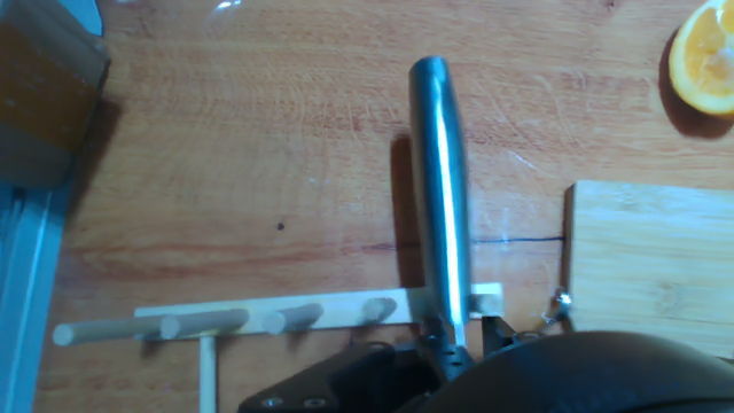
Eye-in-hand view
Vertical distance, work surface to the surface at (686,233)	19 millimeters
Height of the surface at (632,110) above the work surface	0 millimeters
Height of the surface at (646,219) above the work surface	19 millimeters
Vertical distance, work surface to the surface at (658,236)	19 millimeters
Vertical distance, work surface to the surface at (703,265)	19 millimeters
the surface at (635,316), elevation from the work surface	18 millimeters
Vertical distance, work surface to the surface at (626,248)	19 millimeters
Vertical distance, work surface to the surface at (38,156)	32 millimeters
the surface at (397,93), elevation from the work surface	0 millimeters
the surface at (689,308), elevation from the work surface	19 millimeters
